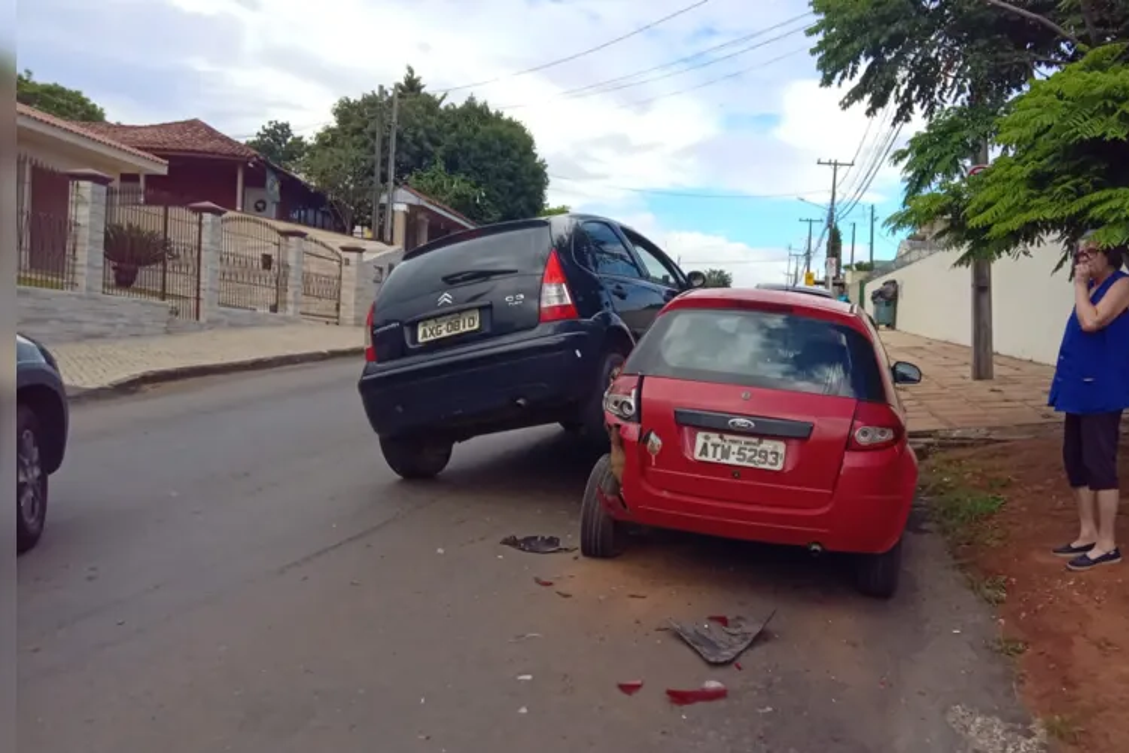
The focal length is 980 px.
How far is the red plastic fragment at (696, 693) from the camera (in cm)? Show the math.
Edge pixels: (668, 699), (726, 687)
Actual size ≈ 22.1 cm
Apparent size = √((726 − 668)² + (699 − 687)²) = 59 px
Depth = focal length × actual size ÷ apparent size = 980 × 22.1 ÷ 59 = 367.1 cm
